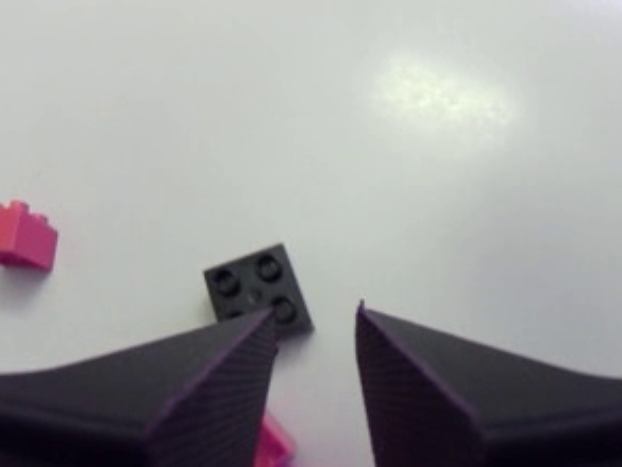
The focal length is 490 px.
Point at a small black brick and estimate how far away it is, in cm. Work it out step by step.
Location: (260, 288)
Opposite edges: (216, 315), (299, 286)
Apparent span = √((299 - 216)² + (315 - 286)²) = 88 px
Physical span ≈ 3.1 cm
Distance = focal length × physical span / apparent span = 490 × 3.1 / 88 = 17.3 cm
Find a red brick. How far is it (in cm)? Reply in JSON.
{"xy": [11, 237], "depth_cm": 16.8}
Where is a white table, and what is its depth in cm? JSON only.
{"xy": [508, 99], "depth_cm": 20.8}
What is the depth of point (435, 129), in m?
0.205
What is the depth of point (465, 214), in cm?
19.0
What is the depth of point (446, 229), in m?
0.188
